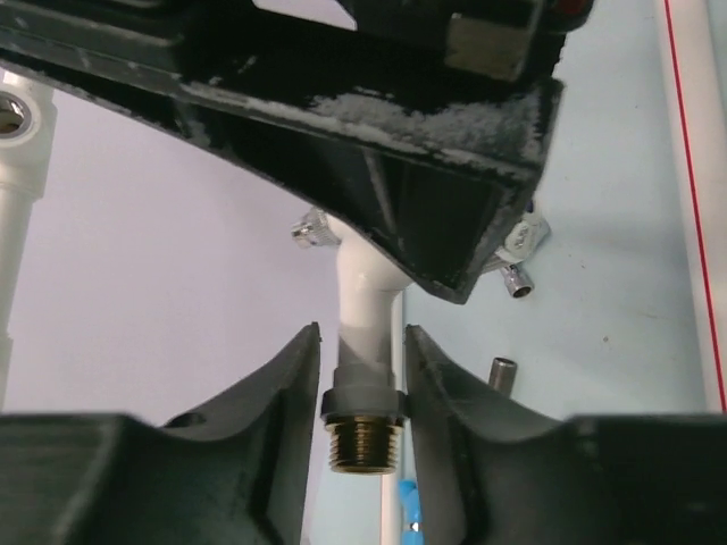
Is the point at (x=378, y=358) farther from the camera than the point at (x=214, y=200)?

nope

Which is the more distant of the point at (x=436, y=44) and the point at (x=317, y=154)?

point at (x=317, y=154)

At what distance from the camera does the point at (x=582, y=48) appear, in m? Number only.

0.361

Estimate the distance that separates the point at (x=317, y=154) and the point at (x=436, y=44). [m] Number only.

0.037

Give me the range from the camera to the point at (x=49, y=223). [m] Number only.

0.547

Along the viewing direction, how far away is the point at (x=294, y=501), in m? Number only.

0.102

How far apart, point to point, are the point at (x=378, y=358) and the point at (x=582, y=48), in m? Number only.

0.355

